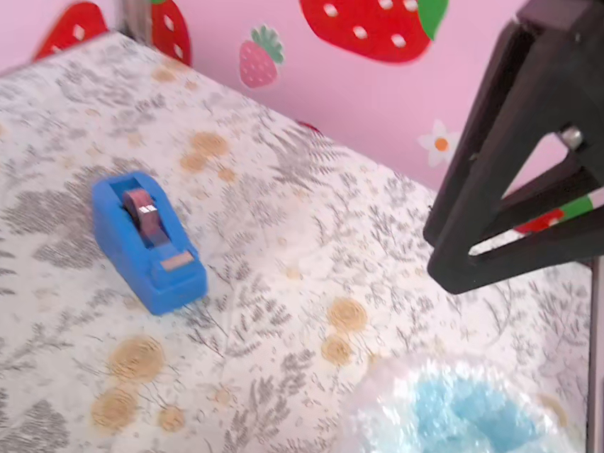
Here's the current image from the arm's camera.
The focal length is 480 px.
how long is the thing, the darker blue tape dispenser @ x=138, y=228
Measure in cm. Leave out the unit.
11.4
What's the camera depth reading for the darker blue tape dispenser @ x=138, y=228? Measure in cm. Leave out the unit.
37.6
